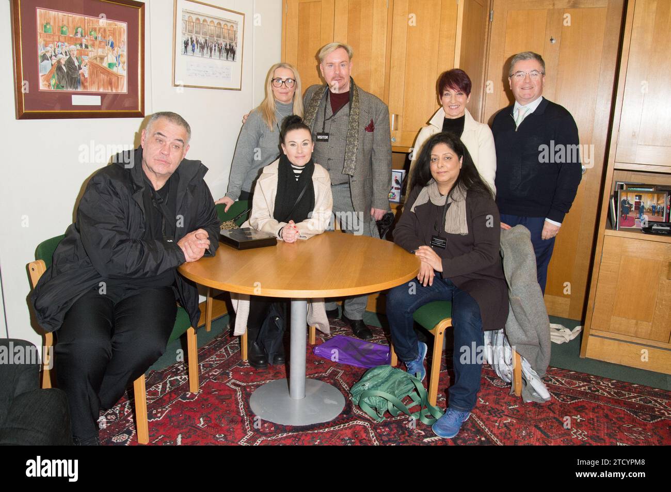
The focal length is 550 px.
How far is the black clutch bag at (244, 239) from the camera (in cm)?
259.6
